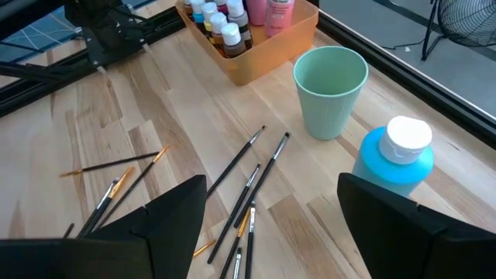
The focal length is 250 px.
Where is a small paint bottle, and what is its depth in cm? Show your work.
Position in the image: (235, 46)
Edges: (226, 25), (237, 56)
Size in pixels = sqrt((237 - 226)^2 + (56 - 25)^2) = 33 px
Physical size ≈ 4.8 cm
Depth = focal length * physical size / size in pixels = 250 * 4.8 / 33 = 36.4 cm
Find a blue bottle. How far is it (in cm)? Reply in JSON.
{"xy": [395, 160], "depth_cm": 17.4}
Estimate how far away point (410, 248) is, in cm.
6.5
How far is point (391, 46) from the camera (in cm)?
161.9
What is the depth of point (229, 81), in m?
0.458
